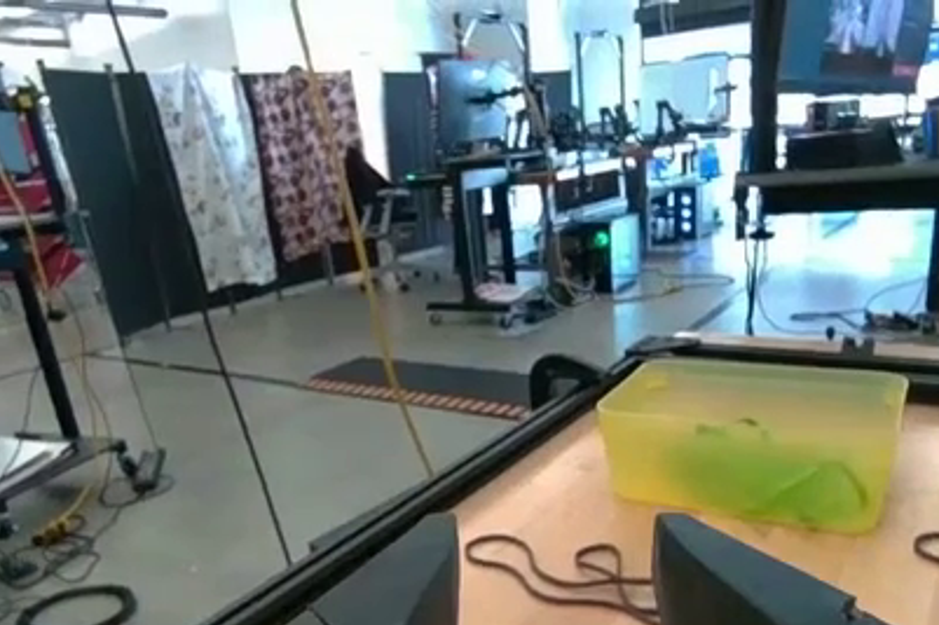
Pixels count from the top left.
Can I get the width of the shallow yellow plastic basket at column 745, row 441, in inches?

Just about 6.9 inches.

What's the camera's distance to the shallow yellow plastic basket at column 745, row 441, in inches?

I'd estimate 18.3 inches.

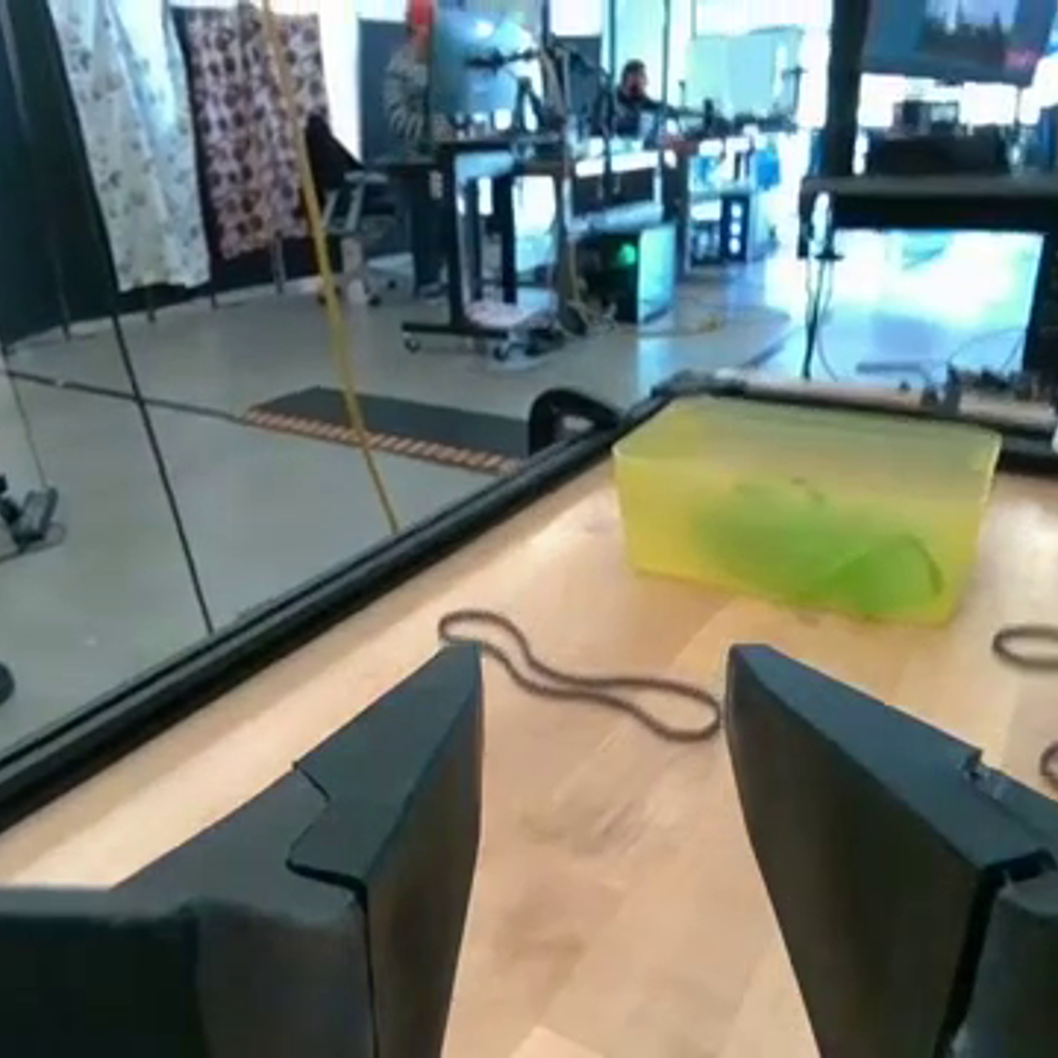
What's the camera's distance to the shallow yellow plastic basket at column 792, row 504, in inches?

I'd estimate 18.4 inches.

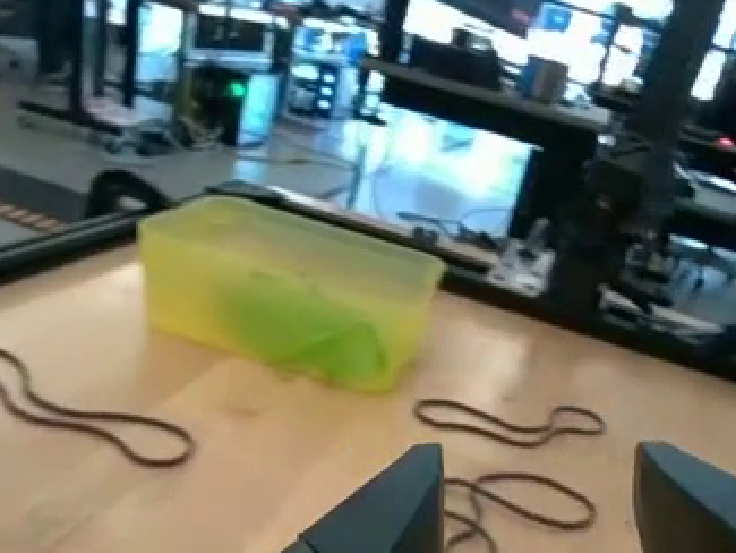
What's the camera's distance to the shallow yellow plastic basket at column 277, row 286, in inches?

I'd estimate 17.9 inches.

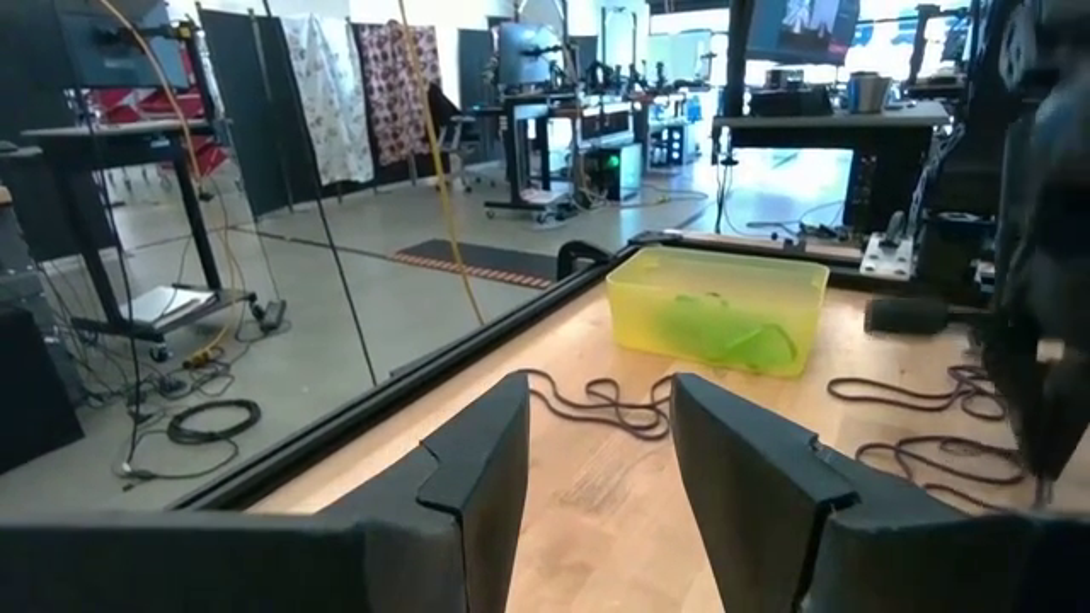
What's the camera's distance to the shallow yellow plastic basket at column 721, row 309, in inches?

I'd estimate 18.3 inches.

